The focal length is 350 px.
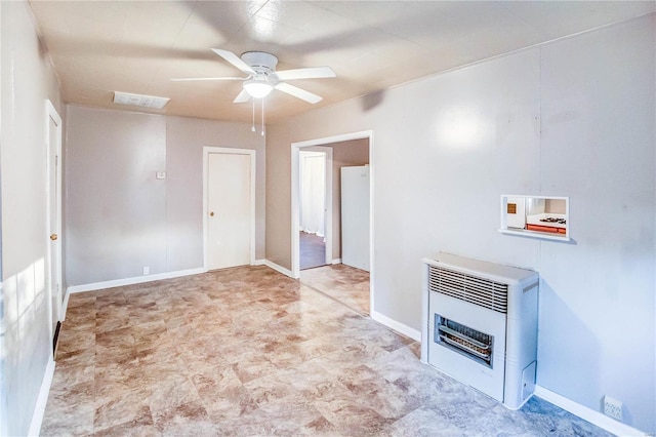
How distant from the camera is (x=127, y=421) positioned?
2.26 m

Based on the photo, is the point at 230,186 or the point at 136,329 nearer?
the point at 136,329

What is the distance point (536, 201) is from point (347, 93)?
218 centimetres

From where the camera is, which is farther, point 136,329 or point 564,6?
point 136,329

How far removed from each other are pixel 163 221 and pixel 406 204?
382 cm

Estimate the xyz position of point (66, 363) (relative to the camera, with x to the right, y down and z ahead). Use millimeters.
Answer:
(-2181, 1208, 2932)

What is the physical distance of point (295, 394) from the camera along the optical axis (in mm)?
2562

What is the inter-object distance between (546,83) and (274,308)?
350 centimetres

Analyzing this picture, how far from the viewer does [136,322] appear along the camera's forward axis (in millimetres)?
3807

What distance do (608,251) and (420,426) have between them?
1.61 meters

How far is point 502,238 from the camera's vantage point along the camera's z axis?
276 cm

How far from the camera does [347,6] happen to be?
6.53 feet

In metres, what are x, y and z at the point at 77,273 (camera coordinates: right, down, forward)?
(-3.43, 0.75, 4.81)

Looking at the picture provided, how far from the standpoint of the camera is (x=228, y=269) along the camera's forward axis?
6039mm

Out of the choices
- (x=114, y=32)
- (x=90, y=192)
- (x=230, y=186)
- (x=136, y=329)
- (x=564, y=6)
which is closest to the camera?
(x=564, y=6)

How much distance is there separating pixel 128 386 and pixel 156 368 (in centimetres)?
27

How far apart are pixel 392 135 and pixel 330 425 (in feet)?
8.71

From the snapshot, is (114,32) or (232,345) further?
(232,345)

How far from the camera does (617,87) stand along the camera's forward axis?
2.14 m

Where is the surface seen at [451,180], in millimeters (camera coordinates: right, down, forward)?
(1088, -339, 3102)

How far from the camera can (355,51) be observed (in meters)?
2.67

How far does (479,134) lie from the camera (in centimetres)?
288

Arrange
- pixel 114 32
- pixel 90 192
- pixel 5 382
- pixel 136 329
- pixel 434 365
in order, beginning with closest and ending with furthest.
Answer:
pixel 5 382 → pixel 114 32 → pixel 434 365 → pixel 136 329 → pixel 90 192
